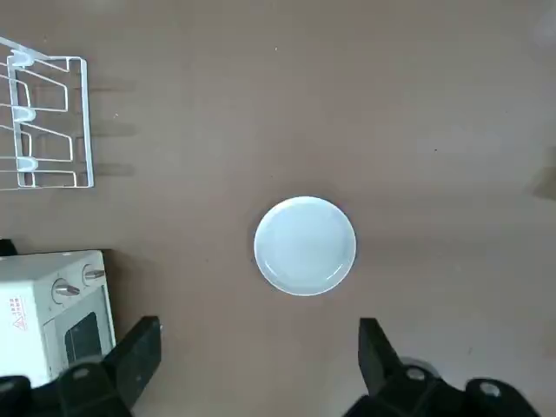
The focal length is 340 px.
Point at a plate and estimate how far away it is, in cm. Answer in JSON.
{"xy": [306, 245], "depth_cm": 62.2}
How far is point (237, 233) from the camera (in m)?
0.630
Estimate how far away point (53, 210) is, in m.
0.631
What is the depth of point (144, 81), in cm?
59.6
